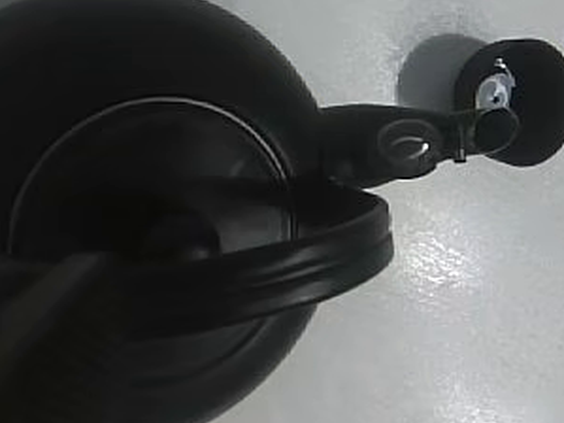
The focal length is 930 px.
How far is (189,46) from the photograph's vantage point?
23.9cm

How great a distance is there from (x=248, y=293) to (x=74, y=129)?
0.069 meters

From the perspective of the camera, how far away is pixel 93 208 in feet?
0.743

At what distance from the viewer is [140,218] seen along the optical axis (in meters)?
0.229

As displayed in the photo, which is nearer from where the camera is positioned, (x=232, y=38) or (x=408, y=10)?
(x=232, y=38)

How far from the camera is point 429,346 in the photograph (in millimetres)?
377

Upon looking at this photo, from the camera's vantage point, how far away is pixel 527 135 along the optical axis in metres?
0.353

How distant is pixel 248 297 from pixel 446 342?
8.35 inches

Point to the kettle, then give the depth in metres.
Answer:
(72, 208), 0.226 metres

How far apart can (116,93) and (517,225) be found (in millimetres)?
210

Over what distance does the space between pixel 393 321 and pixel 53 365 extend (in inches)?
10.93

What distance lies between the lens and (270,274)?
18.5cm

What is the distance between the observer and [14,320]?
10.2 cm

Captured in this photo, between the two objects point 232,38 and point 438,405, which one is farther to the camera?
point 438,405

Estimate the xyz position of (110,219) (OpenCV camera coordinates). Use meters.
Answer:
(-0.040, 0.002, 0.228)

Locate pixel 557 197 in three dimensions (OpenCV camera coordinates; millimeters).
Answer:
(116, -5, 388)

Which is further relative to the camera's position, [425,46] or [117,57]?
[425,46]

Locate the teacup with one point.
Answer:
[525, 101]

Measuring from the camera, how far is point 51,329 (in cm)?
10.1
